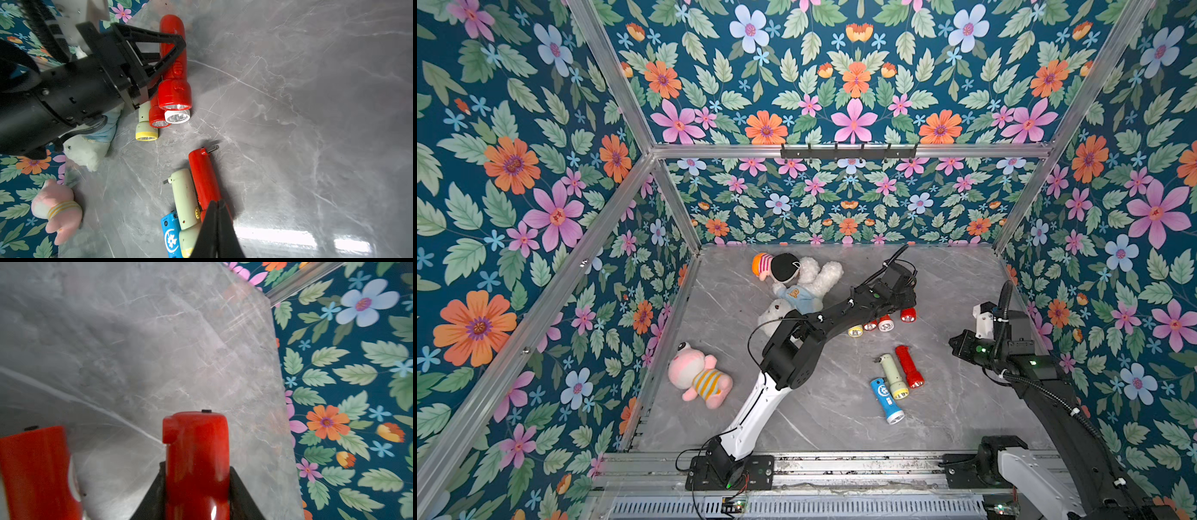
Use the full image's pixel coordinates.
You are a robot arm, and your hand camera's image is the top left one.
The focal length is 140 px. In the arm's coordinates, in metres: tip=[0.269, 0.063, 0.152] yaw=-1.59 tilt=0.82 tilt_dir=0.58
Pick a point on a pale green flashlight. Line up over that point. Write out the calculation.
Pale green flashlight: at (184, 196)
Where the gripper would land: (263, 179)
Error right in the picture ≈ -0.123 m
Error up in the picture ≈ -0.032 m
Picture right, in the arm's axes = (cos(yaw), sin(yaw)) = (cos(-1.59), sin(-1.59)) = (-0.019, -1.000)
Picture up, in the arm's axes = (-sin(yaw), cos(yaw)) = (1.000, -0.019)
Move = error right × picture right + error up × picture up = -0.123 × (-0.019, -1.000) + (-0.032) × (1.000, -0.019) = (-0.030, 0.124) m
Goal = tip + move = (0.269, 0.063) + (-0.030, 0.124) = (0.239, 0.187) m
Length of the move = √((-0.030)² + 0.124²) = 0.128 m
Lined up before the move (within 0.02 m)? 0.128 ≥ 0.02, so no
